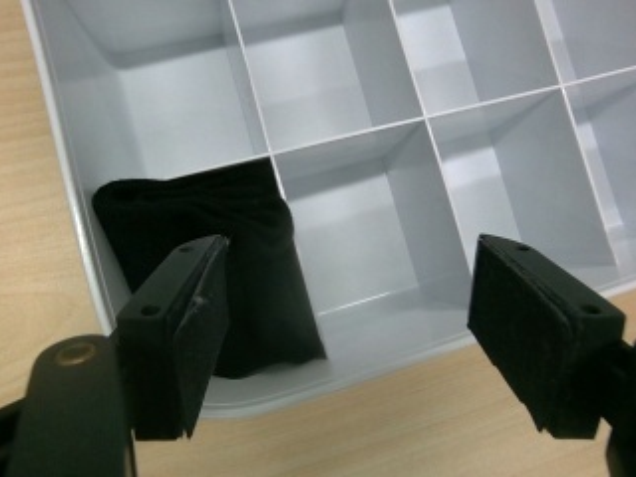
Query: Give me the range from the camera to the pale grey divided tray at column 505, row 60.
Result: 204 mm.
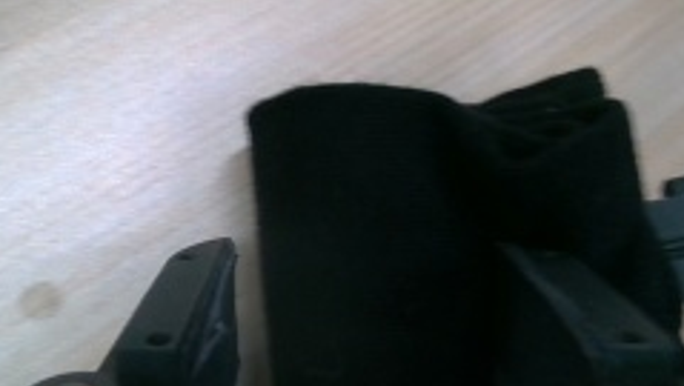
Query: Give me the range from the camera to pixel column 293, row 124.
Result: 97 mm.
